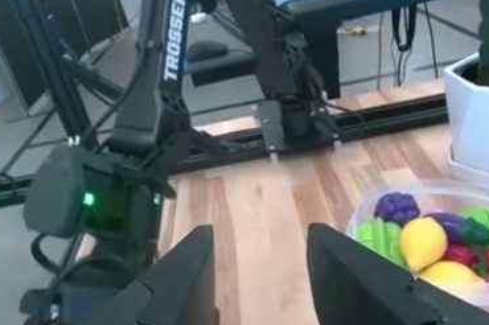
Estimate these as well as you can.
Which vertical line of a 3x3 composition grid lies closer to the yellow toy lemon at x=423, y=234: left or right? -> Right.
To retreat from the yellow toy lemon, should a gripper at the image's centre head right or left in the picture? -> Left.
